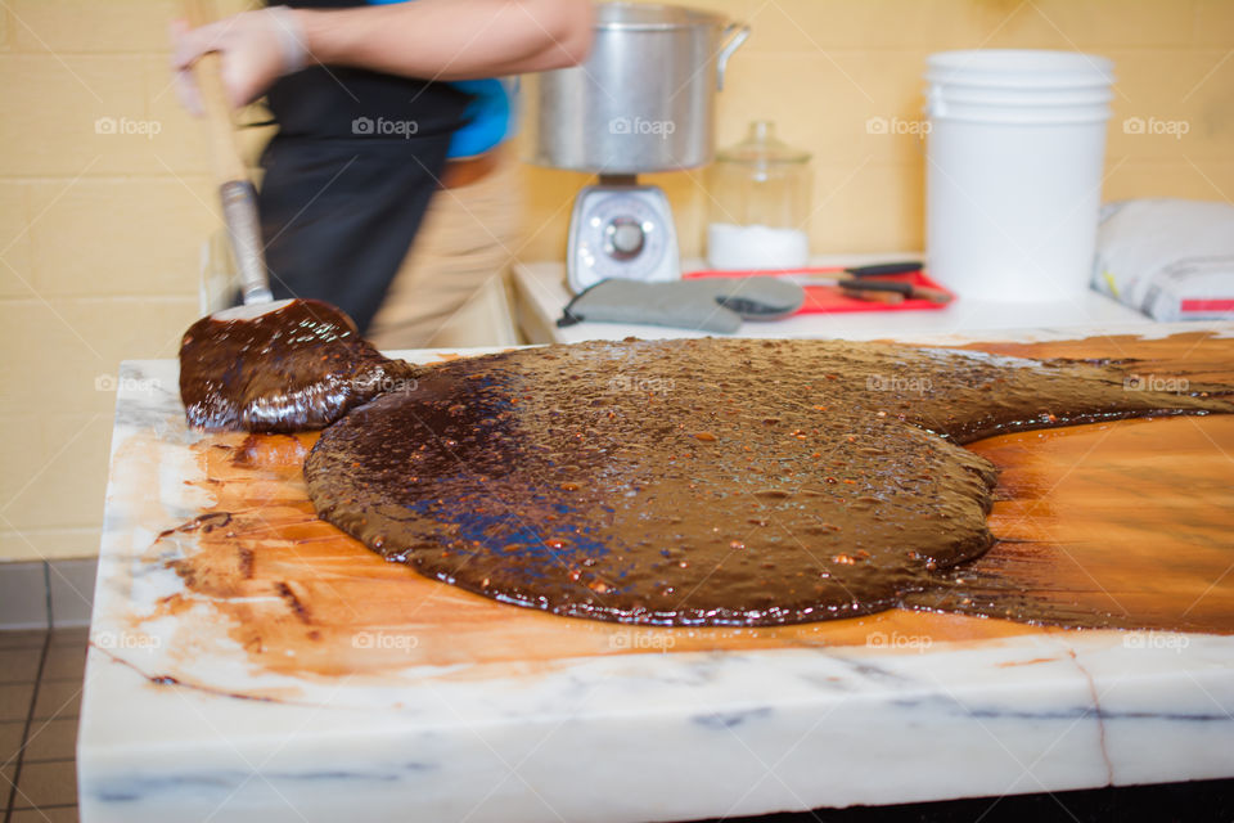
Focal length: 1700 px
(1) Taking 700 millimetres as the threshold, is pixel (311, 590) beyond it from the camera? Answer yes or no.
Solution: Yes.
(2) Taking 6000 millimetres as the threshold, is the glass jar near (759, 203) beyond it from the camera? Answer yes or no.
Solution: No.
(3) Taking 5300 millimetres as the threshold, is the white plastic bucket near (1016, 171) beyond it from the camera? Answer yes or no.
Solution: No.
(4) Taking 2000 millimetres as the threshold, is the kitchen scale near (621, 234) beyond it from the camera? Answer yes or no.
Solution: Yes.
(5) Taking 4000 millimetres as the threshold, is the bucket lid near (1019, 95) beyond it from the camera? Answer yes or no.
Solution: No.
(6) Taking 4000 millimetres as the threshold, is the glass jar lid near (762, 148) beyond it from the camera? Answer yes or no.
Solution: No.
